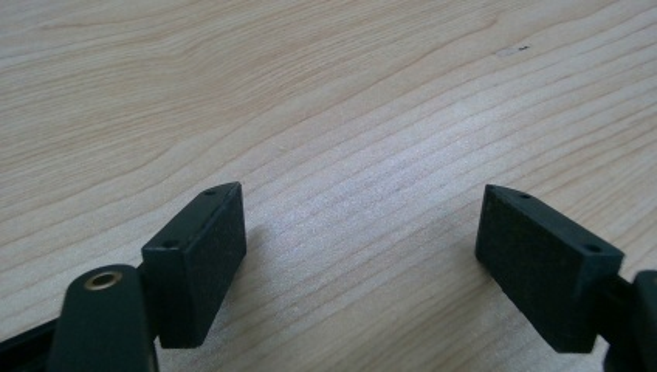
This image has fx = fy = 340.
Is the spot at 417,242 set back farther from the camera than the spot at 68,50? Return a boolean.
false
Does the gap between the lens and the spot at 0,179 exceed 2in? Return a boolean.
true
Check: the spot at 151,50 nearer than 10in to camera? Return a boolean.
true
